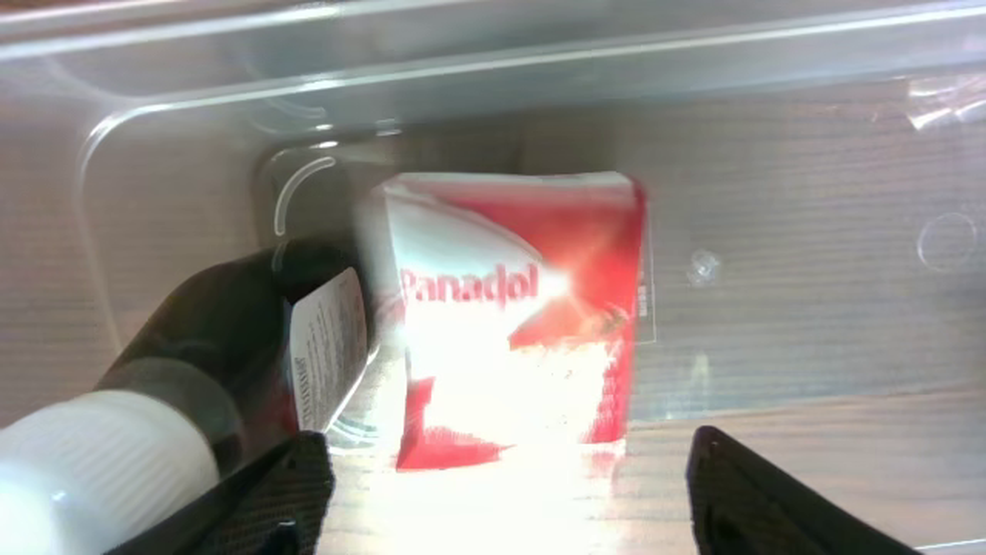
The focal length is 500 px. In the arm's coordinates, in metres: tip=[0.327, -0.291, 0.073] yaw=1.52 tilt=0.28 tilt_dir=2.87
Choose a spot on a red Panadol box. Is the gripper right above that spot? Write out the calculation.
Red Panadol box: pixel (516, 309)
Going straight down, the gripper lands at: (485, 383)
Offset right in the image ≈ 0.008 m
Offset up in the image ≈ 0.020 m
Image right, in the arm's axes = (cos(yaw), sin(yaw)) = (cos(1.52), sin(1.52)) = (0.051, 0.999)
Image up, in the arm's axes = (-sin(yaw), cos(yaw)) = (-0.999, 0.051)
Move = offset right × image right + offset up × image up = 0.008 × (0.051, 0.999) + 0.020 × (-0.999, 0.051) = (-0.020, 0.009) m
New position = tip + move = (0.327, -0.291) + (-0.020, 0.009) = (0.307, -0.282) m
Distance to move = √((-0.020)² + 0.009²) = 0.022 m
Lined up (within 0.02 m)? 0.022 ≥ 0.02, so no
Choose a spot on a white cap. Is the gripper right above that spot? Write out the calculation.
White cap: pixel (108, 472)
Going straight down, the gripper lands at: (485, 383)
Offset right in the image ≈ -0.052 m
Offset up in the image ≈ 0.013 m, after correcting for the viewing angle (in raw pixels, the point is below the landing spot)
Image right, in the arm's axes = (cos(yaw), sin(yaw)) = (cos(1.52), sin(1.52)) = (0.051, 0.999)
Image up, in the arm's axes = (-sin(yaw), cos(yaw)) = (-0.999, 0.051)
Move = offset right × image right + offset up × image up = -0.052 × (0.051, 0.999) + 0.013 × (-0.999, 0.051) = (-0.016, -0.051) m
New position = tip + move = (0.327, -0.291) + (-0.016, -0.051) = (0.311, -0.342) m
Distance to move = √((-0.016)² + (-0.051)²) = 0.053 m
Lined up (within 0.02 m)? 0.053 ≥ 0.02, so no
